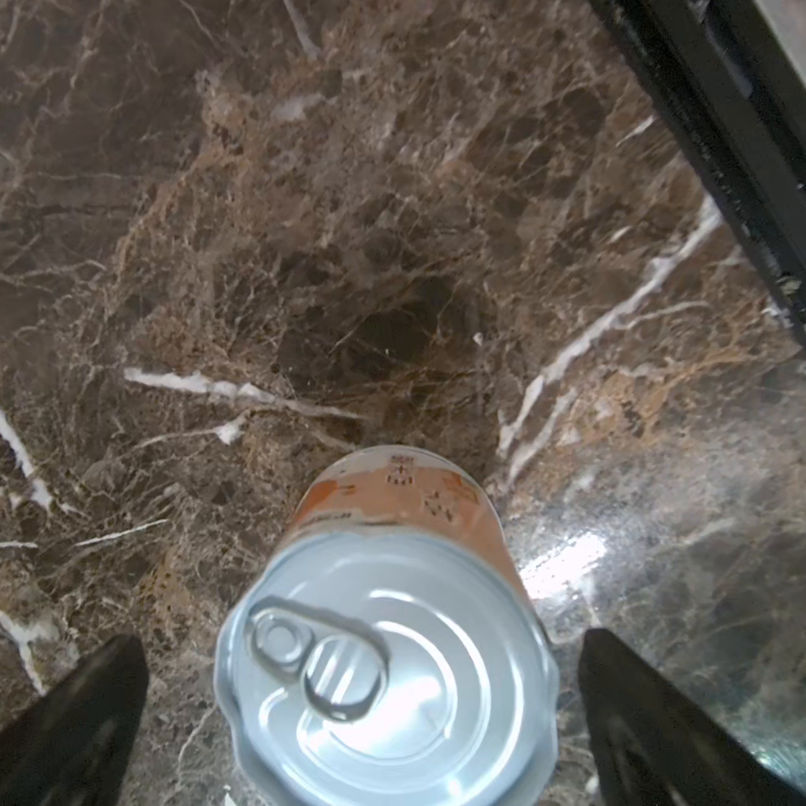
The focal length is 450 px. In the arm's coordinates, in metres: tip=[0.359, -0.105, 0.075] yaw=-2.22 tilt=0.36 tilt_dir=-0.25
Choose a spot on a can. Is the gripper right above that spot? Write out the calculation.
Can: pixel (385, 673)
Spot straight below the gripper: (355, 657)
Offset right in the picture ≈ 0.006 m
Offset up in the picture ≈ 0.000 m
Picture right, in the arm's axes = (cos(yaw), sin(yaw)) = (cos(-2.22), sin(-2.22)) = (-0.605, -0.797)
Picture up, in the arm's axes = (-sin(yaw), cos(yaw)) = (0.797, -0.605)
Move = offset right · picture right + offset up · picture up = 0.006 · (-0.605, -0.797) + 0.000 · (0.797, -0.605) = (-0.004, -0.005) m
Goal = tip + move = (0.359, -0.105) + (-0.004, -0.005) = (0.355, -0.110) m
Distance to move = √((-0.004)² + (-0.005)²) = 0.006 m
Lined up (within 0.02 m)? 0.006 < 0.02, so yes
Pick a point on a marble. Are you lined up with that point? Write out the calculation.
Marble: pixel (63, 216)
Spot straight below the gripper: (355, 657)
Offset right in the picture ≈ -0.109 m
Offset up in the picture ≈ 0.099 m
Picture right, in the arm's axes = (cos(yaw), sin(yaw)) = (cos(-2.22), sin(-2.22)) = (-0.605, -0.797)
Picture up, in the arm's axes = (-sin(yaw), cos(yaw)) = (0.797, -0.605)
Move = offset right · picture right + offset up · picture up = -0.109 · (-0.605, -0.797) + 0.099 · (0.797, -0.605) = (0.145, 0.027) m
Goal = tip + move = (0.359, -0.105) + (0.145, 0.027) = (0.504, -0.078) m
Distance to move = √(0.145² + 0.027²) = 0.147 m
Lined up (within 0.02 m)? 0.147 ≥ 0.02, so no
